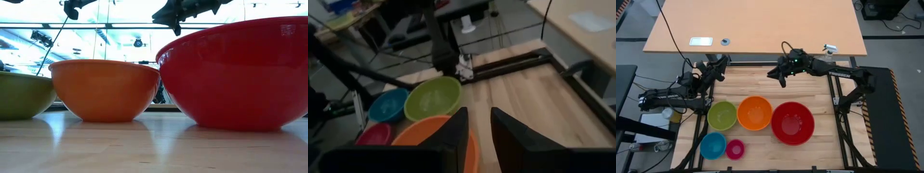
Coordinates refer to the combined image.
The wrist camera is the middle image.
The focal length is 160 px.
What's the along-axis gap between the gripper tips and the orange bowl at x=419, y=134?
In the pointing direction, the distance still to close between the jaws and the orange bowl at x=419, y=134 is 23.3 cm.
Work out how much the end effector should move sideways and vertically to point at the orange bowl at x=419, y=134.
The sideways and vertical offset from the gripper's axis to the orange bowl at x=419, y=134 is 12.1 cm to the left and 20.0 cm down.
